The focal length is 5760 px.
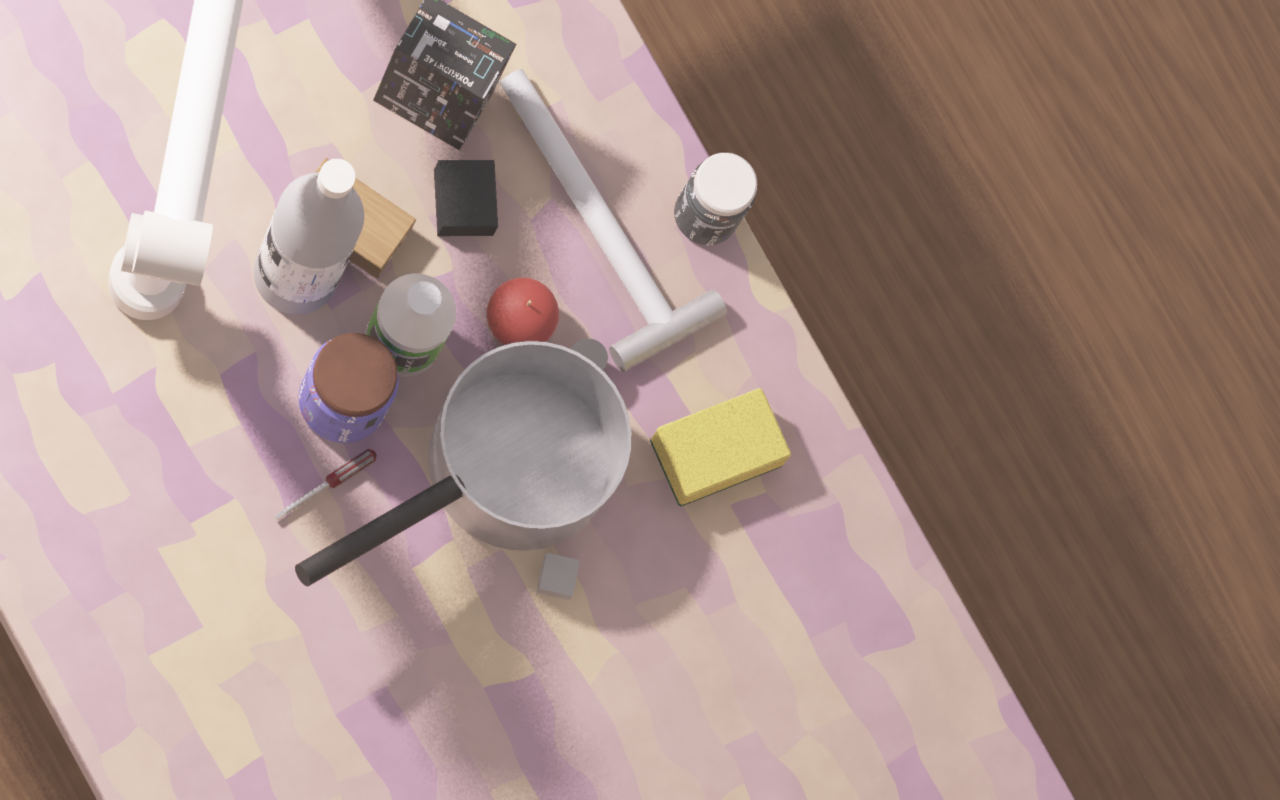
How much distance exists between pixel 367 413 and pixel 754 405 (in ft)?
1.19

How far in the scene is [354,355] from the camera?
16.568ft

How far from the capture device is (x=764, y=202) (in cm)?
599.1

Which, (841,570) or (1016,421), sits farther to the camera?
(1016,421)

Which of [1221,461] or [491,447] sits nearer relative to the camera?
[491,447]

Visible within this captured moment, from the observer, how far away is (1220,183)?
608.6 cm

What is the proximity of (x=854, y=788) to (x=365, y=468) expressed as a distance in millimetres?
520

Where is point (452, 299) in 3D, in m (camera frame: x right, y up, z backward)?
(-0.165, 0.089, -5.077)

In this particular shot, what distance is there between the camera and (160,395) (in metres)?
5.11

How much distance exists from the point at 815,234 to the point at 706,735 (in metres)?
1.00

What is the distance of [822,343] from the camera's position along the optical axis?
5.96 metres

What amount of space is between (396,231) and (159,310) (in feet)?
0.74

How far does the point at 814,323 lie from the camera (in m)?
5.97

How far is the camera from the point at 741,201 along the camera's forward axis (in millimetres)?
5142

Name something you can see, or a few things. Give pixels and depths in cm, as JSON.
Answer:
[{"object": "sponge", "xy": [720, 447], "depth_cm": 514.6}]

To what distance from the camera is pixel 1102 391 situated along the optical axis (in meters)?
6.00

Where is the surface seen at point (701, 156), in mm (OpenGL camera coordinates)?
(56, 222, -5257)
